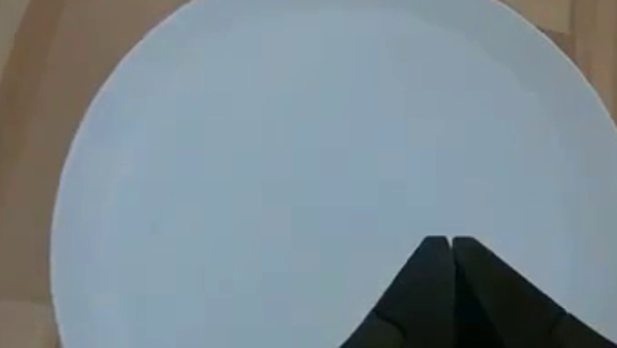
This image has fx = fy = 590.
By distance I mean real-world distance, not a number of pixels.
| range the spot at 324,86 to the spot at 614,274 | 16.7 cm |
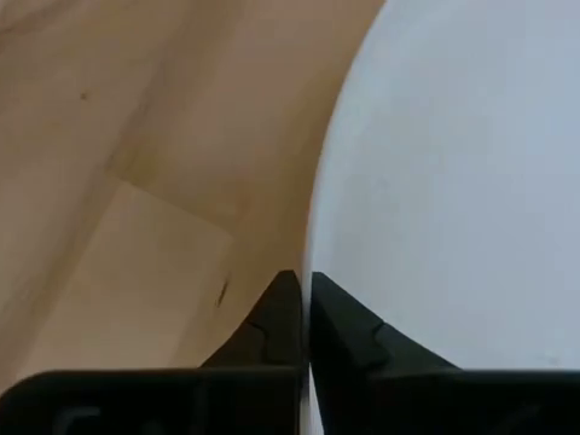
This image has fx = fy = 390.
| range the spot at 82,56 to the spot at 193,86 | 3.4 cm |
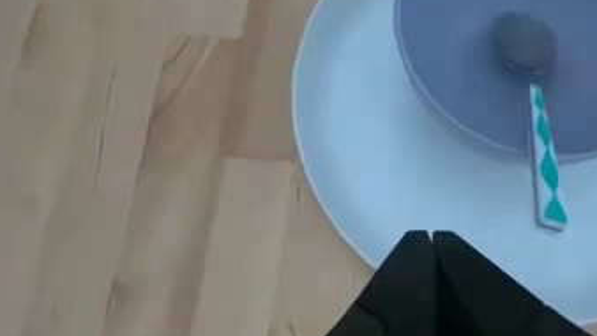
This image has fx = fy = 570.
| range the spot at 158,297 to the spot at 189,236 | 3.8 cm |
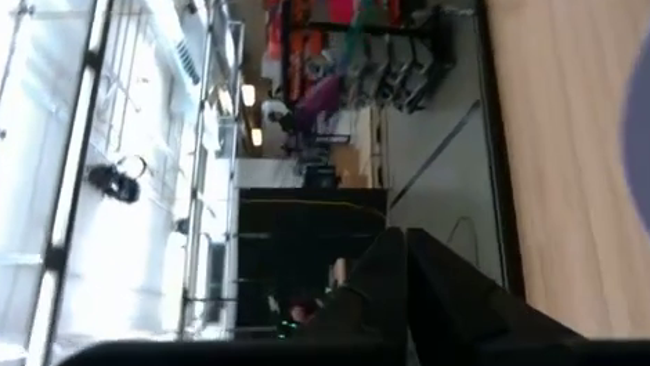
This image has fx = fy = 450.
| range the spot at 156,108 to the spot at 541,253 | 453.2 cm |
